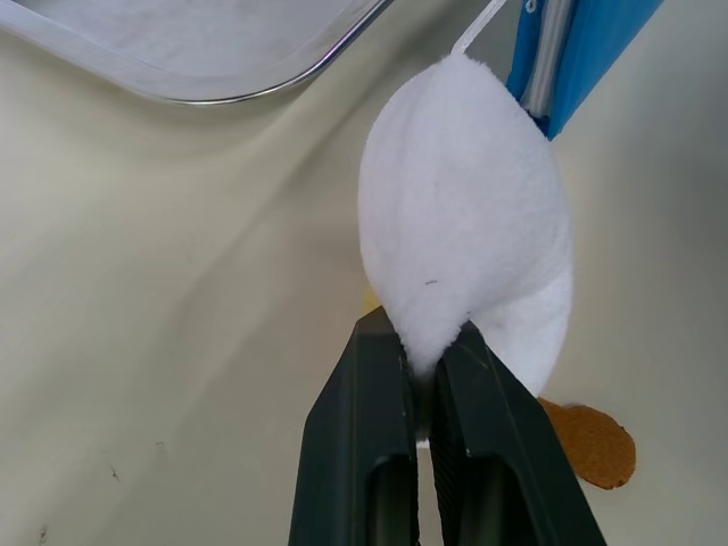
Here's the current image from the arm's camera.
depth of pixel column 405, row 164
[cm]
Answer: ~7.4 centimetres.
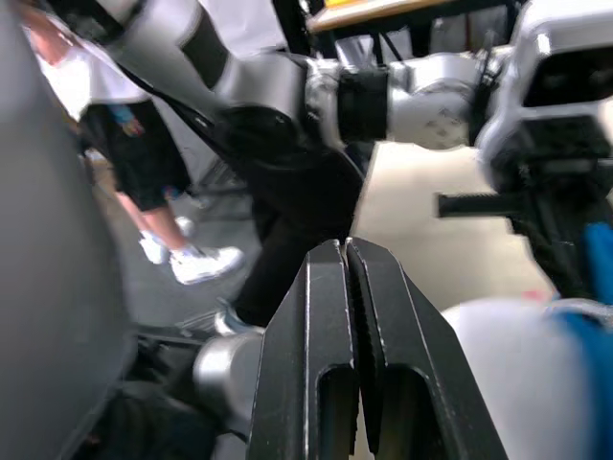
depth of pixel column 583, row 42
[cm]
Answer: ~15.2 centimetres.
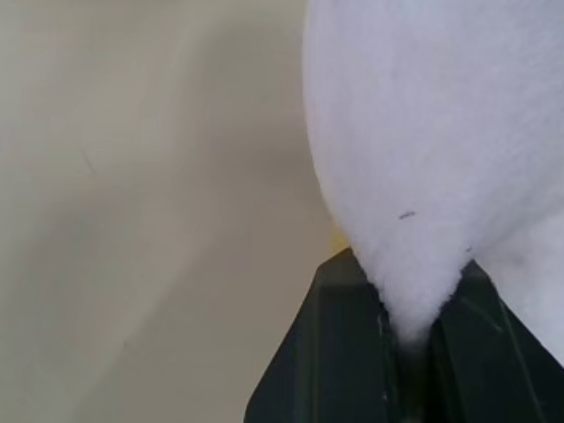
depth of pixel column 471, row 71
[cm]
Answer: ~7.5 centimetres.
